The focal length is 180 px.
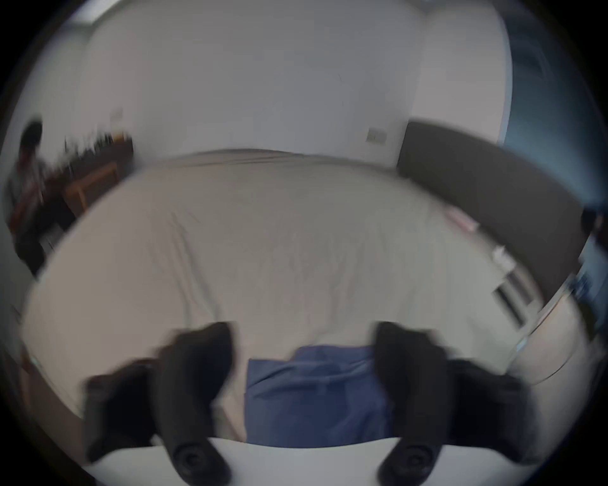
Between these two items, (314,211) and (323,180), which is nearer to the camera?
(314,211)

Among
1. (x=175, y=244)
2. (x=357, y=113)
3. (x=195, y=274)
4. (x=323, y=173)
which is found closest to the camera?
(x=195, y=274)

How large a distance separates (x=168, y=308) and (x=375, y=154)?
61.32 inches

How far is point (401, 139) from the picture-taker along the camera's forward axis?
1.19 m

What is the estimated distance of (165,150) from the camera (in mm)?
1013

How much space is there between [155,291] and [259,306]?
207mm

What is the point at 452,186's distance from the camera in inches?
33.02

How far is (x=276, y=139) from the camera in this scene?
1138 millimetres

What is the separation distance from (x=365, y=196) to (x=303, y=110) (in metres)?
0.91

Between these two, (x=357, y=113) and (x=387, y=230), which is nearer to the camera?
(x=387, y=230)

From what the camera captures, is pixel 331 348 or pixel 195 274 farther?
pixel 195 274

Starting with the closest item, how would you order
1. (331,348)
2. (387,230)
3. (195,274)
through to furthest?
(331,348) → (195,274) → (387,230)

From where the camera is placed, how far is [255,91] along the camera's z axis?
0.89 m

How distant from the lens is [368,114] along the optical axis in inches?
41.60

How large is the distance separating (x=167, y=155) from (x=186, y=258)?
1.32 meters

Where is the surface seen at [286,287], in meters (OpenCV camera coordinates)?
(-0.029, 0.071, 0.283)

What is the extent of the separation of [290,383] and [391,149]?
1611mm

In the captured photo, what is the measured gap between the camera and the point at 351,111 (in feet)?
3.43

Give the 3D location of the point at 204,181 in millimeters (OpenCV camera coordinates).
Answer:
(-421, -264, 659)

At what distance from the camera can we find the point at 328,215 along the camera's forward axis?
1.515 feet

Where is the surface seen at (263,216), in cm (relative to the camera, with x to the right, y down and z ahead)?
(-10.3, -7.0, 44.7)

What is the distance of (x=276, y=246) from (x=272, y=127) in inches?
43.38

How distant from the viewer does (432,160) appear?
966 millimetres
